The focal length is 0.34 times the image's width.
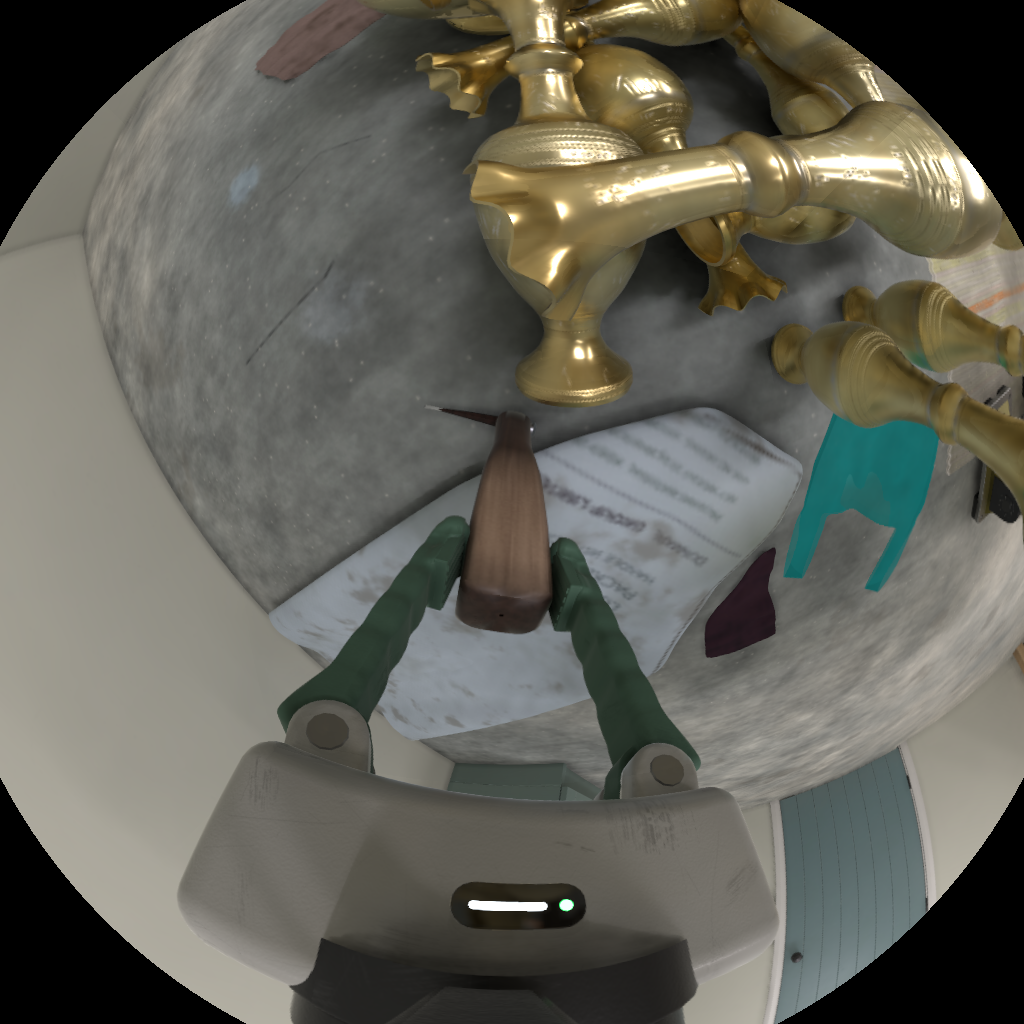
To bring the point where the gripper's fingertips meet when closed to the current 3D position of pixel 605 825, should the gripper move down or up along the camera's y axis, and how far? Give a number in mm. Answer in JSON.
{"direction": "down", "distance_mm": 29}

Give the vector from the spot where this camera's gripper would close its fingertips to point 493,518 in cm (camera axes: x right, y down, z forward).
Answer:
(-0.6, -2.0, -0.2)

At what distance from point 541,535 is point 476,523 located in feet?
0.107

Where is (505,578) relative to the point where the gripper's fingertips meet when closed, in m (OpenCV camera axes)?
(0.000, 0.005, -0.032)

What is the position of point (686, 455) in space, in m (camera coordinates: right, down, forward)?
(0.149, -0.048, 0.268)

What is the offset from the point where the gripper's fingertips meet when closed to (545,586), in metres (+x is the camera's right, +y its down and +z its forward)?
(0.017, 0.009, -0.030)

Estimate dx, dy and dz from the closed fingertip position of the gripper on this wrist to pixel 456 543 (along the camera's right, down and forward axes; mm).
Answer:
(-21, -9, -25)

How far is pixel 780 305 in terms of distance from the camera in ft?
0.684

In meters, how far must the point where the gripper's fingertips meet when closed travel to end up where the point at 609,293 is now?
0.167

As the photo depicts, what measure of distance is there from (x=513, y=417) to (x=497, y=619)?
18.9 cm

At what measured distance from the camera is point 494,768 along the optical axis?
837 millimetres

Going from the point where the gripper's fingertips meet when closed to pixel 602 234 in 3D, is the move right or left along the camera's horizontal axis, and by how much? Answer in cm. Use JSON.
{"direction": "right", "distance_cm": 3.6}

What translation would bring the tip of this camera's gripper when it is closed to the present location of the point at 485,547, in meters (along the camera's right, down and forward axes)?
(-0.009, -0.007, -0.020)

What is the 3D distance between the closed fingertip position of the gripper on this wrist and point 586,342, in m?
0.152

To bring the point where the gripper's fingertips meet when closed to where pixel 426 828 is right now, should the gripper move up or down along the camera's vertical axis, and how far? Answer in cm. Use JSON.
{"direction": "down", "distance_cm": 2.4}

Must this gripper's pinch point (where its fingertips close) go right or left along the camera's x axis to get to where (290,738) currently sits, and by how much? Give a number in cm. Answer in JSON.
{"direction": "left", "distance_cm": 4.1}

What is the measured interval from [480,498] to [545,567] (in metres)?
0.055

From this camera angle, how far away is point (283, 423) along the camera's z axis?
0.373 metres

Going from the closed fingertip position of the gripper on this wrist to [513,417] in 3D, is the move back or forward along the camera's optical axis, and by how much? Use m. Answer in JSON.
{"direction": "forward", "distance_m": 0.113}

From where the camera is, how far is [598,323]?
0.207 meters
